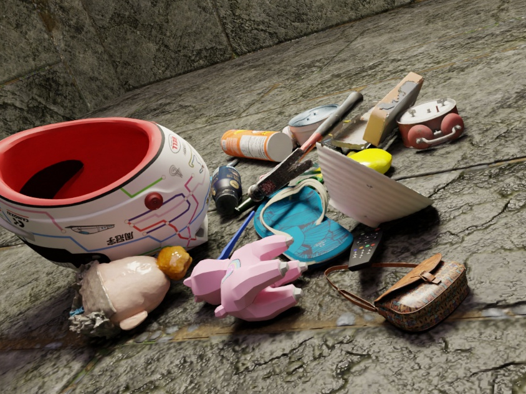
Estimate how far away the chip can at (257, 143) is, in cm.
126.1
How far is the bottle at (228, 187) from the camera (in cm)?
105.4
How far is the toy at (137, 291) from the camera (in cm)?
78.0
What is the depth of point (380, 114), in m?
1.059
